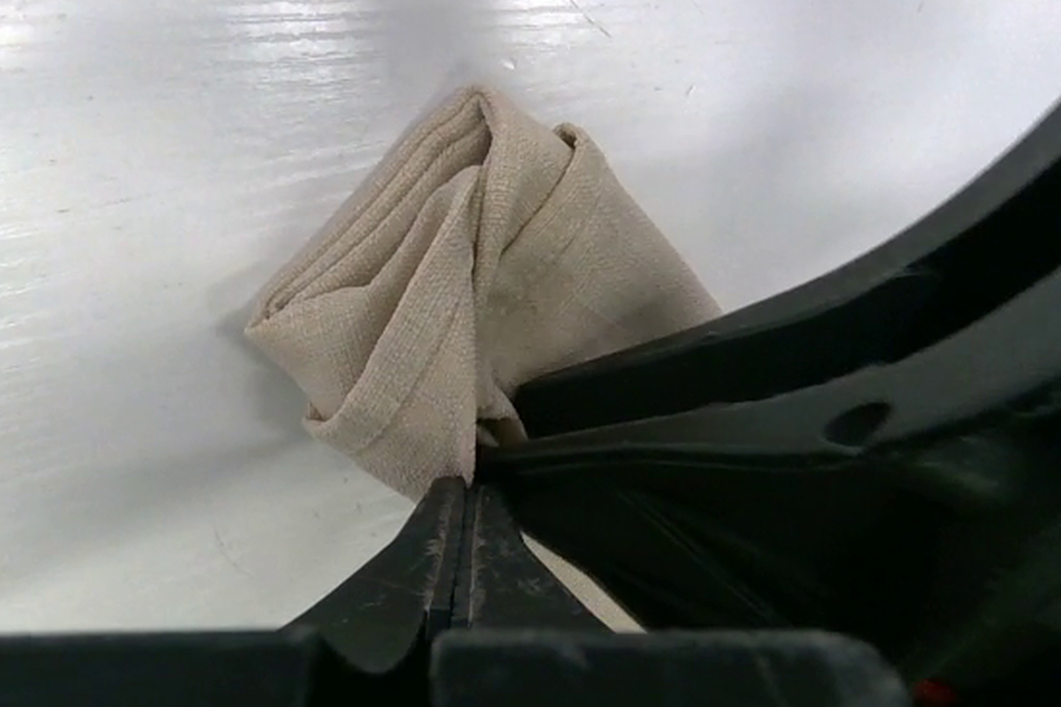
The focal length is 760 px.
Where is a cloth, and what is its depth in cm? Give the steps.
Position in the image: (490, 261)
Endpoints: (311, 400), (616, 181)
Size in the image = sqrt((616 - 311)**2 + (400 - 181)**2) = 375 px
Actual size ~ 7.9 cm
Distance from the camera = focal length * actual size / size in the image = 760 * 7.9 / 375 = 16.0 cm
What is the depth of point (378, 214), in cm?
15.3
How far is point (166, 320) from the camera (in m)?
0.148
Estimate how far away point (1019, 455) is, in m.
0.088
